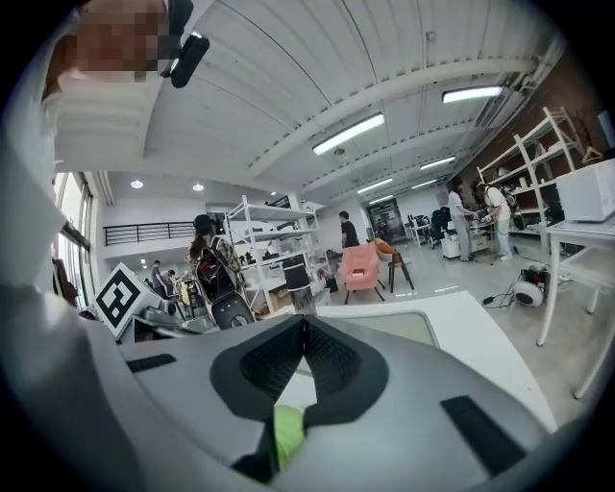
How far is the surface at [285, 239] to the surface at [345, 314]? In meters, please.

approx. 2.61m

How far is the surface at [386, 184] to the surface at [228, 147]? In meters, please.

approx. 5.16m

How far is the surface at [261, 150] to the surface at [305, 157]? In meters, please.

approx. 0.95m

The surface at [228, 147] closer than the surface at [224, 174]? Return a boolean.

true

